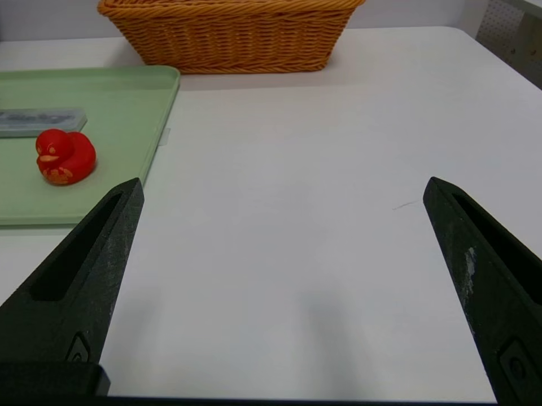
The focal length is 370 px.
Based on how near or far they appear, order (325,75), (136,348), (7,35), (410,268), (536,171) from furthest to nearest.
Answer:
(7,35) > (325,75) > (536,171) > (410,268) > (136,348)

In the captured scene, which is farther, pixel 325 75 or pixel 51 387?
pixel 325 75

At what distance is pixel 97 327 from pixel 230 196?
0.650ft

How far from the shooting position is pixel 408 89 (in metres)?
0.411

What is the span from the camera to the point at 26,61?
488 mm

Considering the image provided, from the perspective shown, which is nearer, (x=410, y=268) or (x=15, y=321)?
(x=15, y=321)

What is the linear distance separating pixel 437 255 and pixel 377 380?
9.4 cm

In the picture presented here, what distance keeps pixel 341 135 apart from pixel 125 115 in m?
0.216

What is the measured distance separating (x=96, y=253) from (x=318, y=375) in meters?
0.136

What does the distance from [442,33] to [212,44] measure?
34.9 centimetres

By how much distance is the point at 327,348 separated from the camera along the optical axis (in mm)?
189

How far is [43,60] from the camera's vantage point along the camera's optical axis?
490 millimetres

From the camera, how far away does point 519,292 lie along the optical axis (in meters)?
0.075

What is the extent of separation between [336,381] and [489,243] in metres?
0.116

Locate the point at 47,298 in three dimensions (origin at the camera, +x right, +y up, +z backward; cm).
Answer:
(-4.7, -2.0, -7.4)

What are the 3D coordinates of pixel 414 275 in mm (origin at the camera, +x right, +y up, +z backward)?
(85, -43, -223)

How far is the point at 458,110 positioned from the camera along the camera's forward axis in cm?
37.4

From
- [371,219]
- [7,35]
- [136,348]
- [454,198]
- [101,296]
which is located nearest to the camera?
[101,296]

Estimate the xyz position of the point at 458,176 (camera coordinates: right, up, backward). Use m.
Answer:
(0.147, 0.021, -0.295)

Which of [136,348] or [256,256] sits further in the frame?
[256,256]

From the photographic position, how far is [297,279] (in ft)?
0.724

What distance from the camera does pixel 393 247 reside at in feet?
0.785

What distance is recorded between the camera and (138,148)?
0.322 metres
